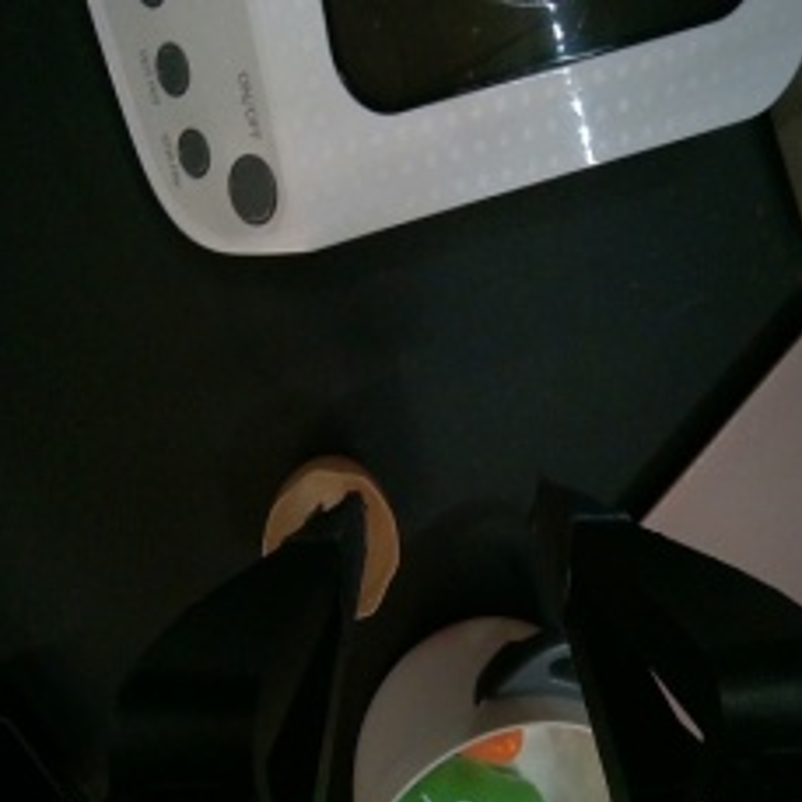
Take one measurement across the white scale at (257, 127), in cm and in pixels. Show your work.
Actual size ~ 15.6 cm
Edges: (131, 126), (716, 126)
Size in the image = 716 - 131 = 585 px
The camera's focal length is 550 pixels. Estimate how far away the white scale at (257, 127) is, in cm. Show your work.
Distance = focal length * actual size / size in the image = 550 * 15.6 / 585 = 14.7 cm
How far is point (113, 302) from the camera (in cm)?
16.7
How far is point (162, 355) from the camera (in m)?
0.17
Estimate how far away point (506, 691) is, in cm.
17.5
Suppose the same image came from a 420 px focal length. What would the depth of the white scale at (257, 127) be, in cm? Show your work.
Distance = focal length * actual size / size in the image = 420 * 15.6 / 585 = 11.2 cm
